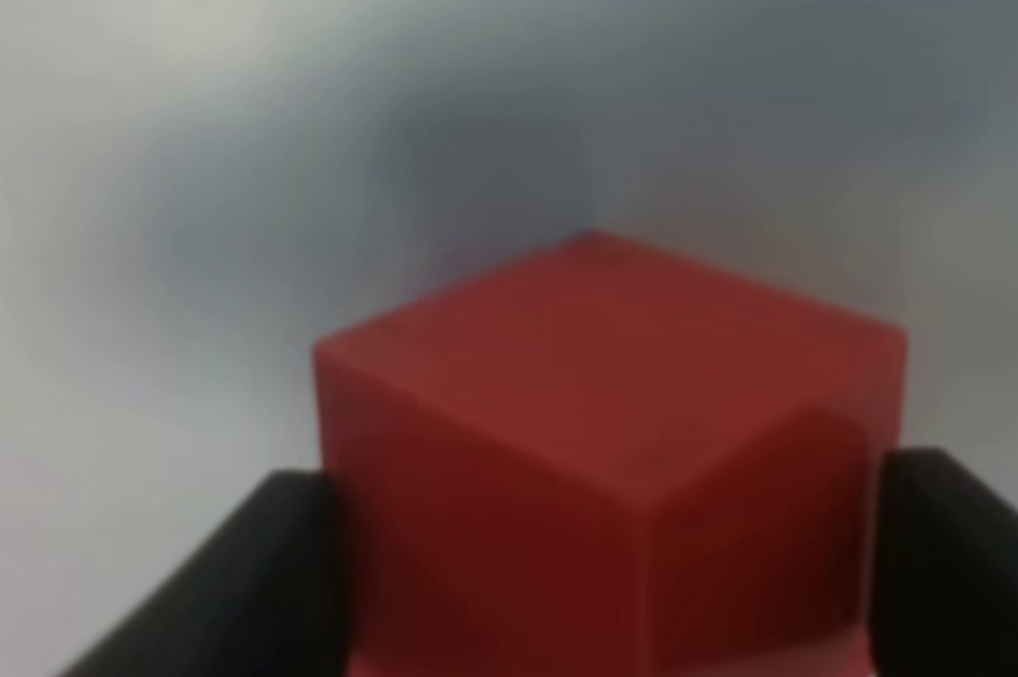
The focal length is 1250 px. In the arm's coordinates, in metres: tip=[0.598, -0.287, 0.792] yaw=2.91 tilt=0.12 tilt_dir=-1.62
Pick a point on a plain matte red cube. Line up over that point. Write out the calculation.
Plain matte red cube: at (606, 450)
Where the gripper would land: (570, 360)
Error right in the image ≈ 0.001 m
Error up in the image ≈ 0.014 m (measured parallel to the ground, though from here the point appears below the landing spot)
Image right, in the arm's axes = (cos(yaw), sin(yaw)) = (cos(2.91), sin(2.91)) = (-0.973, 0.230)
Image up, in the arm's axes = (-sin(yaw), cos(yaw)) = (-0.230, -0.973)
Move = error right * image right + error up * image up = 0.001 * (-0.973, 0.230) + 0.014 * (-0.230, -0.973) = (-0.004, -0.013) m
New position = tip + move = (0.598, -0.287) + (-0.004, -0.013) = (0.594, -0.300) m
Distance to move = sqrt((-0.004)^2 + (-0.013)^2) = 0.014 m
Lined up to begin with (within 0.02 m)? 0.014 < 0.02, so yes
